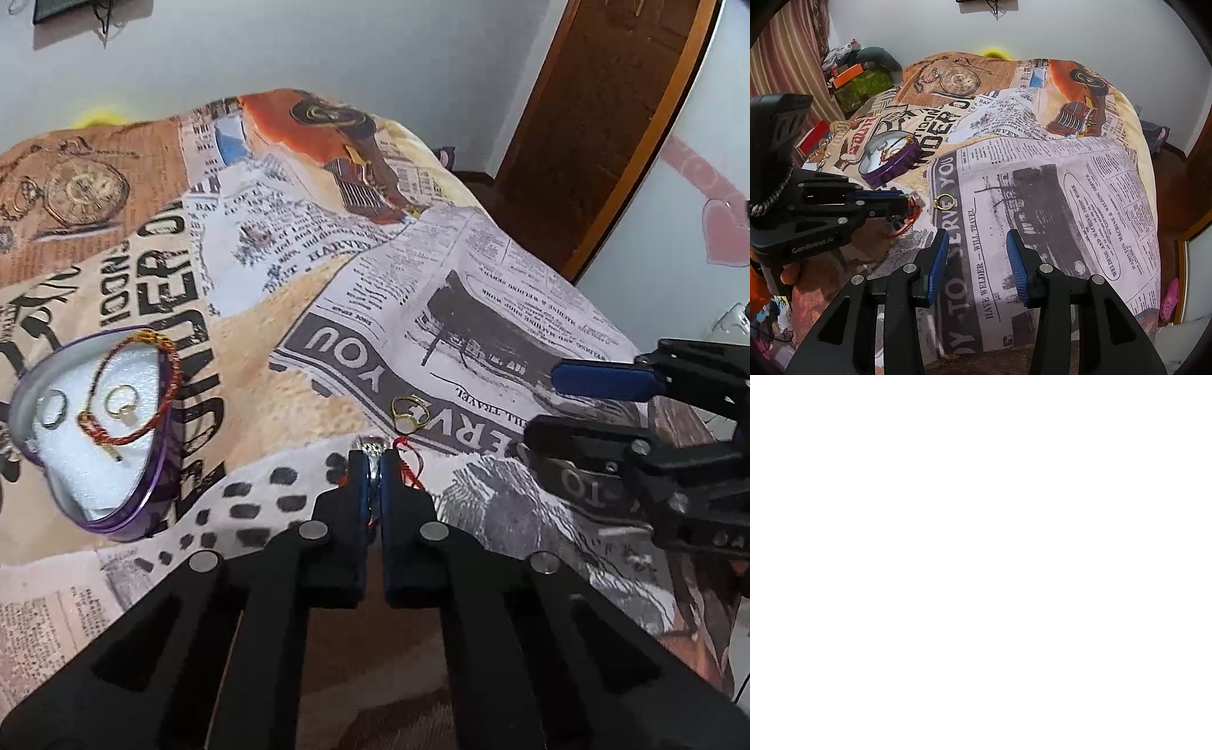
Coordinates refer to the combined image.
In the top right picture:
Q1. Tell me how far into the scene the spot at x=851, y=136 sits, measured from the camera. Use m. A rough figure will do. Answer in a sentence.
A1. The spot at x=851, y=136 lies at roughly 0.33 m from the camera.

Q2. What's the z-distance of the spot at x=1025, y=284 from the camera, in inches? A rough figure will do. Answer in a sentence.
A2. Measured from the camera, the spot at x=1025, y=284 is 3 in away.

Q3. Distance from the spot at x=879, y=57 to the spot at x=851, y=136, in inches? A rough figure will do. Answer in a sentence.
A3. The actual distance between the spot at x=851, y=136 and the spot at x=879, y=57 is close to 55 in.

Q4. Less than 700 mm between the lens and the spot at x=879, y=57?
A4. nope

